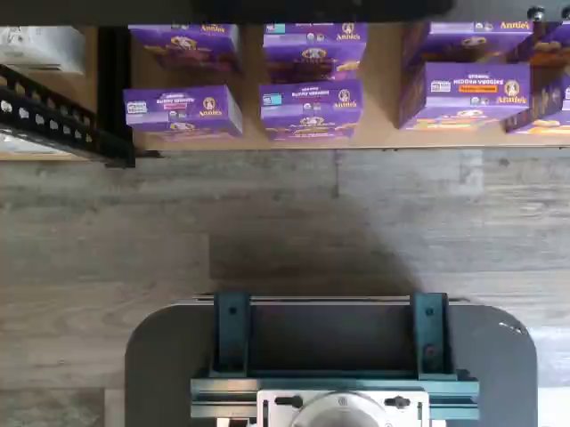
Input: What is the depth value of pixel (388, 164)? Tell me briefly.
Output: The camera is 99.6 centimetres from pixel (388, 164).
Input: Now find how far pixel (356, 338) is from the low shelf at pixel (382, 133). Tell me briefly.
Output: About 39.8 centimetres apart.
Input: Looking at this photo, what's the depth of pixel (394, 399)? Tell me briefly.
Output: Pixel (394, 399) sits about 59.1 centimetres away.
